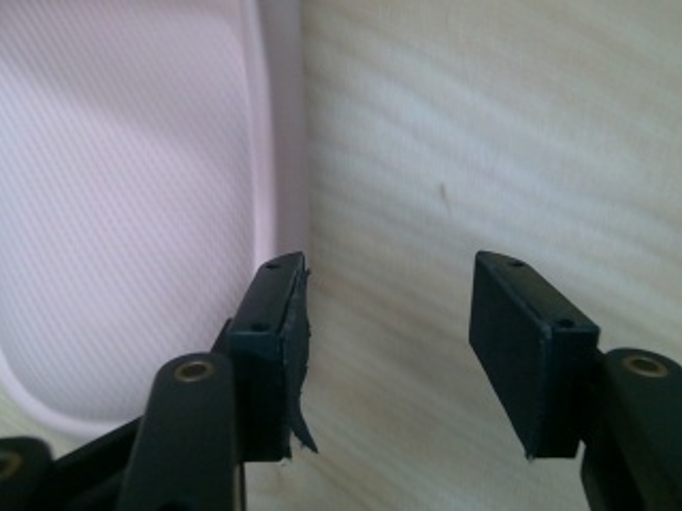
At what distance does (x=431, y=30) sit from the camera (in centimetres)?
16.0

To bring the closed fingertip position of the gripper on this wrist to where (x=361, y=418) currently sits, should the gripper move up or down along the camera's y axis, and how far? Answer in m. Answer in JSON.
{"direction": "down", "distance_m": 0.043}

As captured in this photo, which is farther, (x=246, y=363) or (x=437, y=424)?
(x=437, y=424)

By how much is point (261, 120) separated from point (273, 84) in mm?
13

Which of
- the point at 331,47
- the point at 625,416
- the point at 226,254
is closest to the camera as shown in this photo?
the point at 625,416

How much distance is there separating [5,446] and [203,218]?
0.289 feet

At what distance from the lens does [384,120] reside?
155mm

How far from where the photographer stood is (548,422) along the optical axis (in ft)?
0.246

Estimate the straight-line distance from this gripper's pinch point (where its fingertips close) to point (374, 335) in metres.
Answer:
0.037

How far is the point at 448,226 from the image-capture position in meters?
0.149

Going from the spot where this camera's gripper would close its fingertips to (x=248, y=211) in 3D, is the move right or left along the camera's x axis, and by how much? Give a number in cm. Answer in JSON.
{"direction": "left", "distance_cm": 3.9}

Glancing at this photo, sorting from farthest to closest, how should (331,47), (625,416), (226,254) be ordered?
(331,47) → (226,254) → (625,416)

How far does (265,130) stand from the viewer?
12.9 cm

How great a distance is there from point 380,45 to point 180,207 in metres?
0.087

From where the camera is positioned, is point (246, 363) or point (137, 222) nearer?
point (246, 363)

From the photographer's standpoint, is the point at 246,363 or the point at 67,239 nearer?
the point at 246,363

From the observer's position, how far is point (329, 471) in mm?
138

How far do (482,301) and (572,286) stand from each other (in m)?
0.067

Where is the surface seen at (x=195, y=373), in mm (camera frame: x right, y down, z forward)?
(-22, 18, 71)

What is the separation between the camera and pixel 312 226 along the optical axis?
0.490 ft

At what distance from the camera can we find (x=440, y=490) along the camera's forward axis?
13.7 centimetres

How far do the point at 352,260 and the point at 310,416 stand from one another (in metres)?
0.049

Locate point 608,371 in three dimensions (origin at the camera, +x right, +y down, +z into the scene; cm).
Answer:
(4.0, 1.7, 6.8)

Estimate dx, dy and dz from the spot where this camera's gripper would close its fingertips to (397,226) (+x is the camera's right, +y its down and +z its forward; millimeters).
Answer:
(7, -16, 37)

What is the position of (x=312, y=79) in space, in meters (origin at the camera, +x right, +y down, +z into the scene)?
(-0.010, -0.060, 0.157)

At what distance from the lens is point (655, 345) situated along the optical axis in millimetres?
144

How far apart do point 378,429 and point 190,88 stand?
12.2cm
